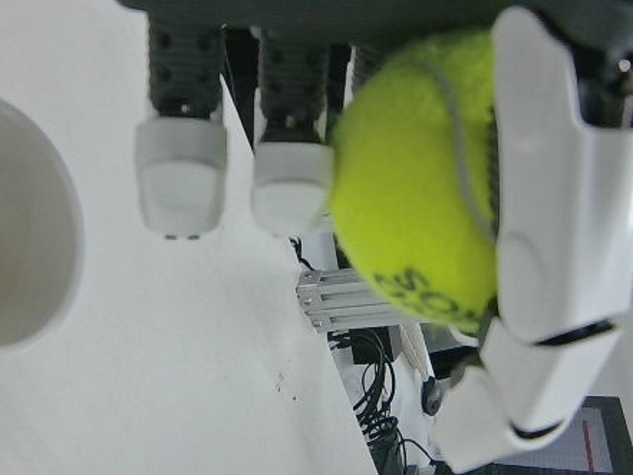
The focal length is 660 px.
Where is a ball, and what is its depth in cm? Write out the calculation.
Location: (412, 172)
Edges: (410, 44), (413, 315)
Size in pixels = √((413 - 410)² + (315 - 44)²) = 271 px
True size ≈ 4.5 cm
Distance from the camera = focal length · true size / size in pixels = 660 · 4.5 / 271 = 11.0 cm
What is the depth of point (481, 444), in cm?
10.9
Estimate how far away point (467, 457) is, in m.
0.113
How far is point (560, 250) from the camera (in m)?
0.080
